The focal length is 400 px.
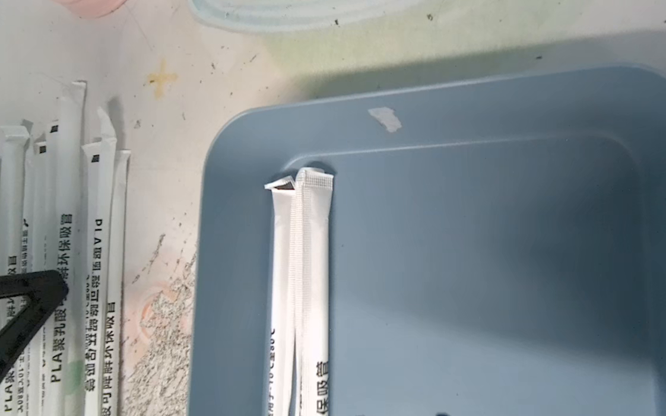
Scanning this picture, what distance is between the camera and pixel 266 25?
233 millimetres

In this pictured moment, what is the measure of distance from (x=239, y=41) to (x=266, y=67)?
2.6cm

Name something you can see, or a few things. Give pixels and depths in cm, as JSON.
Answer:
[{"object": "storage box", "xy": [525, 266], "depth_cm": 15.7}]

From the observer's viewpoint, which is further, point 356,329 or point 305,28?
point 305,28

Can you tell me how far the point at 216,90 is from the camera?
0.799 ft

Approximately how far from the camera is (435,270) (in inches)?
6.81

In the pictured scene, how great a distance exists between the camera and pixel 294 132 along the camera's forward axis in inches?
7.36

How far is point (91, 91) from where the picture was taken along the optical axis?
29.0 centimetres

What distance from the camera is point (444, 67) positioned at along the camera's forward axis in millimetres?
184

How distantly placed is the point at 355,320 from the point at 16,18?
1.119 feet

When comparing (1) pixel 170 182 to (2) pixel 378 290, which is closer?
(2) pixel 378 290

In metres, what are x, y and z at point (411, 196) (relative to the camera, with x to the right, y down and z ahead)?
(0.037, -0.005, 0.181)

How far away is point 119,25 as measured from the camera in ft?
0.94

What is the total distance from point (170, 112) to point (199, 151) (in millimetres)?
34

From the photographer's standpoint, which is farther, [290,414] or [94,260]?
[94,260]

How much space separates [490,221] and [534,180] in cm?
2.5

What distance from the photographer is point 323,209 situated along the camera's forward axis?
0.20m

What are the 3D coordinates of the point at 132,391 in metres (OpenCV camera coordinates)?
(-0.111, 0.097, 0.246)
